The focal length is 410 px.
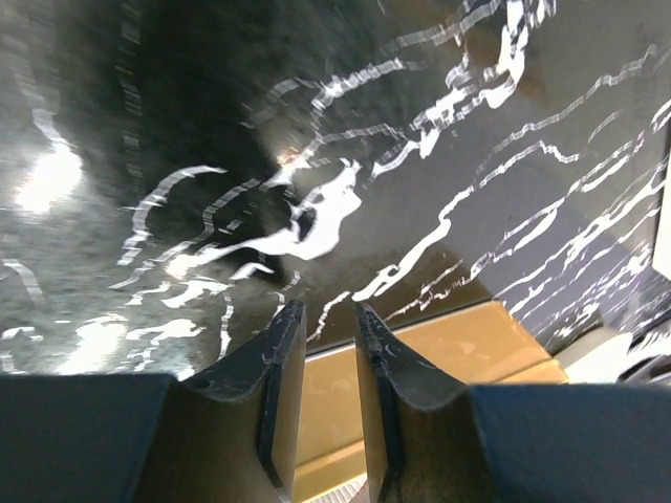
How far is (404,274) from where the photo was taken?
0.600ft

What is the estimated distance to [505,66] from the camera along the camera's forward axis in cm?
13.0

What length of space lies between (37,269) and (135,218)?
29 mm

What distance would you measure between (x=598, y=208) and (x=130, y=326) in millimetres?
235

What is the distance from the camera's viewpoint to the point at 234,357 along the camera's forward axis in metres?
0.091

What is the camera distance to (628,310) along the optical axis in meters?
0.398

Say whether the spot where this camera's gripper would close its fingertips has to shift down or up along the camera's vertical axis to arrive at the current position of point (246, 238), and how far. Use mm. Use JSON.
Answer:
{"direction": "up", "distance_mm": 25}

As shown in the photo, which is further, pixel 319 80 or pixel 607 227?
pixel 607 227

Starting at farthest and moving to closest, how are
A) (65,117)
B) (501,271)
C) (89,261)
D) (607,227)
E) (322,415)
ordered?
(607,227)
(501,271)
(322,415)
(89,261)
(65,117)

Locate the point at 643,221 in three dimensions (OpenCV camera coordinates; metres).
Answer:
(0.200, -0.022, 0.264)

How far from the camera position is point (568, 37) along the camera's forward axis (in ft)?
0.436

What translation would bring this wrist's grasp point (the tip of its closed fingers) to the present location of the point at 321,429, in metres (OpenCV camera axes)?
(-0.005, 0.052, 0.019)

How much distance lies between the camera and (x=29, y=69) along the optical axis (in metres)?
0.079

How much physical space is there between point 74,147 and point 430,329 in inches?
7.07

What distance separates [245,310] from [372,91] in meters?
0.089

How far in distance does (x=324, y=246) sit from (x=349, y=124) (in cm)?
4.7

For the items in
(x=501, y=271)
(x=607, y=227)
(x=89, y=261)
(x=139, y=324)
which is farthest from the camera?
(x=607, y=227)

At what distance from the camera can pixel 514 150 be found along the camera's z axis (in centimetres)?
15.9

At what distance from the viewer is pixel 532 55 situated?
0.131m

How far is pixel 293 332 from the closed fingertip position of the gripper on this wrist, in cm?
4.2

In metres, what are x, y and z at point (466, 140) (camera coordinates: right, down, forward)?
(0.046, -0.041, 0.144)

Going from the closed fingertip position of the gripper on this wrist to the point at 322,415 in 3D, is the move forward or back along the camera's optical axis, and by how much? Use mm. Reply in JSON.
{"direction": "forward", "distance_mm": 24}

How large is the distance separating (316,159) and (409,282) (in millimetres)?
88

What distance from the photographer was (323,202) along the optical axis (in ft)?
0.441

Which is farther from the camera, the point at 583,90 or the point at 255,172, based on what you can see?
the point at 583,90

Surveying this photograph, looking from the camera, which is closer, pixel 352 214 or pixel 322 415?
pixel 352 214

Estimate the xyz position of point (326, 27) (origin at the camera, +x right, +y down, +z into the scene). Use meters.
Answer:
(-0.003, -0.055, 0.098)
